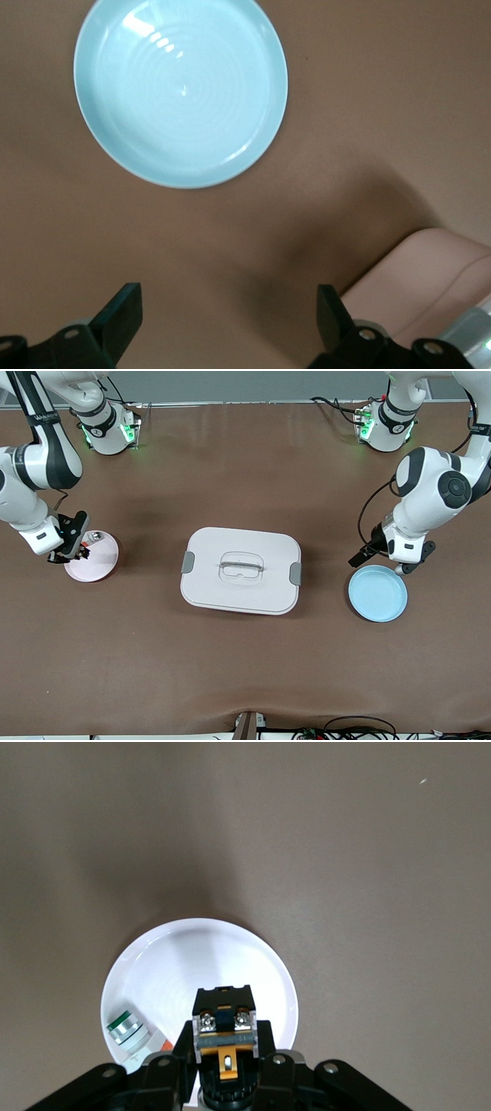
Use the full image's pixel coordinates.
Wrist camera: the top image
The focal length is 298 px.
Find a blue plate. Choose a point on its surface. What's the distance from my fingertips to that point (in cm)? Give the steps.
Where the fingertips would meet: at (229, 300), depth ≈ 16.4 cm
Blue plate: at (180, 88), depth ≈ 27.6 cm
Forward = object depth − fingertip depth = 27.6 − 16.4 = 11.2 cm
Right of the fingertips ≈ -5.2 cm
Down from the fingertips ≈ -15.4 cm
Straight-line distance = √(forward² + right² + down²) = √(11.2² + (-5.2)² + (-15.4)²) = 19.7 cm
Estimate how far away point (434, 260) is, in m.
0.289
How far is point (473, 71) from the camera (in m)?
0.318
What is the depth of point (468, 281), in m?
0.246
